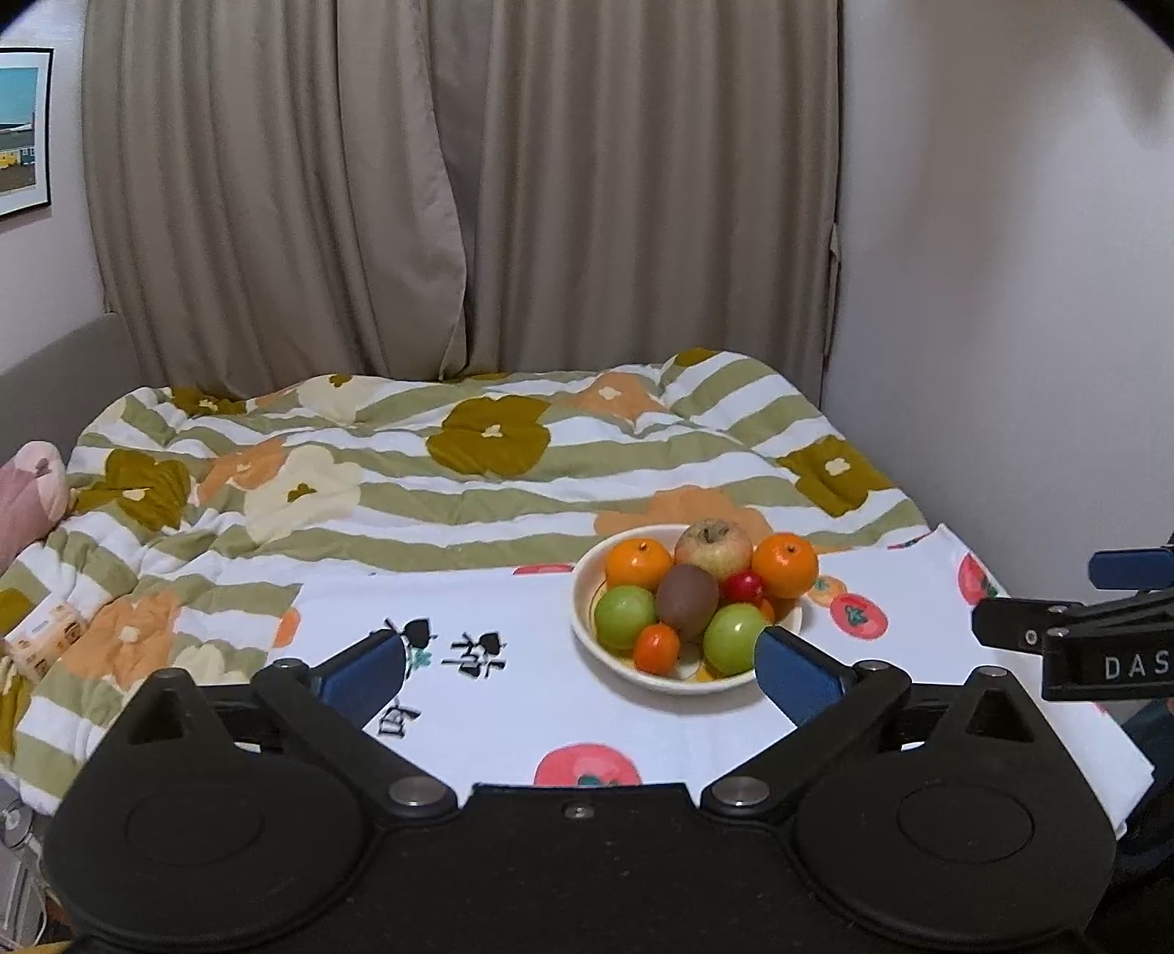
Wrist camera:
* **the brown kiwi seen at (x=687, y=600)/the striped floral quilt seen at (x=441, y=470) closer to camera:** brown kiwi
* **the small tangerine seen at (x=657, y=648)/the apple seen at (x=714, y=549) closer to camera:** small tangerine
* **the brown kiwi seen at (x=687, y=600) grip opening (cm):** 4.7
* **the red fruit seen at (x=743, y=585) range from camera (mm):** 418
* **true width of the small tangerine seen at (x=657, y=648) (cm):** 3.3
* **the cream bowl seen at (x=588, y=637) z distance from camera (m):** 0.408
